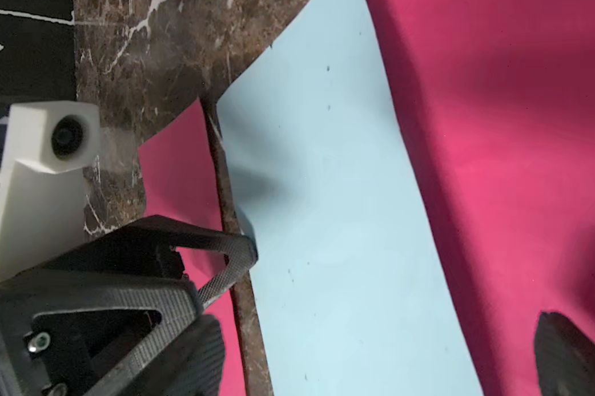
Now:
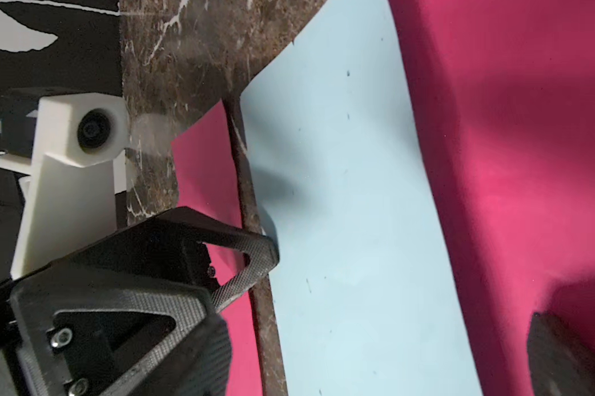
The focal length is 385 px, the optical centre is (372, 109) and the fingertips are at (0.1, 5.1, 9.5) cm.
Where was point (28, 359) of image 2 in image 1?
[2, 367]
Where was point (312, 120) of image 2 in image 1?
[291, 116]
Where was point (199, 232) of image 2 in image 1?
[175, 237]
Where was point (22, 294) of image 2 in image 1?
out of view
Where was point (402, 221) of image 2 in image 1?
[385, 201]
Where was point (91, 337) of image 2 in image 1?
[70, 341]
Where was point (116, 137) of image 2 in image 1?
[89, 143]
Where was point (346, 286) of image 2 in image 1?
[330, 266]
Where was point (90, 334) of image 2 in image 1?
[69, 338]
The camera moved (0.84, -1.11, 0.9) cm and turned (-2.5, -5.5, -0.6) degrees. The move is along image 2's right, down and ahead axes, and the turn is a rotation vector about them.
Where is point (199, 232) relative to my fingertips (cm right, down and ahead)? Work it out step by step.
Match in image 1: (175, 237)
Lens distortion: small
With the camera's turn undone = (175, 237) rotated by (2.5, 5.5, 0.6) degrees = (221, 212)
Parallax in x = 221 − 199 = 22 px
Pixels from centre = 221 − 372 = -151 px
Depth = (focal length × move right − pixels from centre × move ahead) ÷ parallax = (385 × 0.84 − (-151) × 0.9) ÷ 22 = (323.4 − (-135.9)) ÷ 22 = 459.3 ÷ 22 = 20.9 cm
Right of the camera ≈ -9.4 cm
Down from the camera ≈ 6.2 cm
Offset = (right, down, depth) − fingertips = (-9.4, 6.2, 20.9) − (0.1, 5.1, 9.5) = (-9.5, 1.1, 11.4) cm
If I closed now, would that point be between the fingertips? no
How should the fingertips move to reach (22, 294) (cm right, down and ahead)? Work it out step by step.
Match in image 1: out of view, so can't triangulate
Estimated depth ≈ 14.9 cm
Right of the camera ≈ -13.6 cm
Down from the camera ≈ 6.7 cm
Offset = (right, down, depth) − fingertips = (-13.6, 6.7, 14.9) − (0.1, 5.1, 9.5) = (-13.7, 1.6, 5.4) cm
If I closed now, would that point be between the fingertips? no
